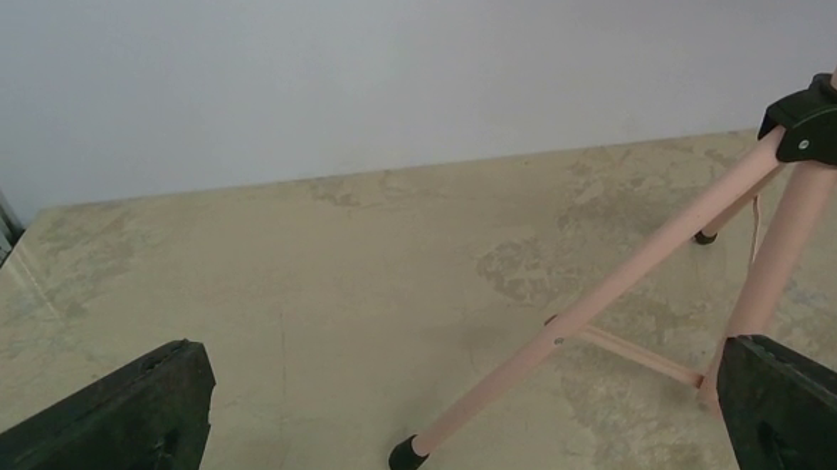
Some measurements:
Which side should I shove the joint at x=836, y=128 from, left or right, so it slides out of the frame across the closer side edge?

left

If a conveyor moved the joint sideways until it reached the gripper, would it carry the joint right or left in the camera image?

left

